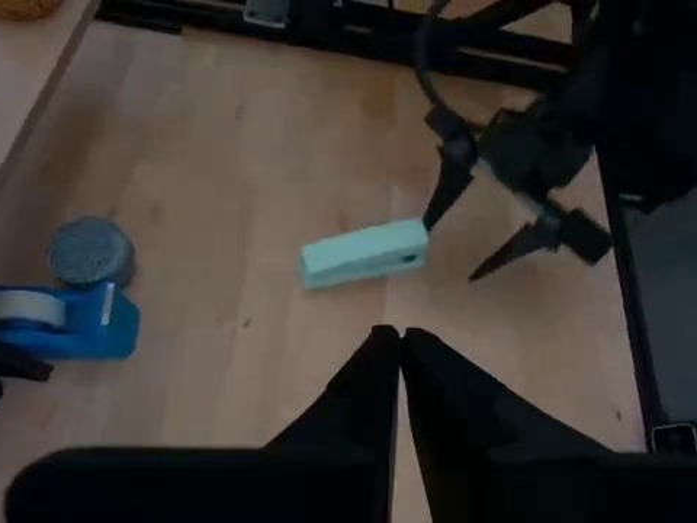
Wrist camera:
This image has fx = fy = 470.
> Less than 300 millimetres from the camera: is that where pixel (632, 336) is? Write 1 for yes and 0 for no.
0
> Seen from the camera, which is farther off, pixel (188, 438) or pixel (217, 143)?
pixel (217, 143)
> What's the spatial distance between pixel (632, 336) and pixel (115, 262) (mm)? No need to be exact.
480 millimetres
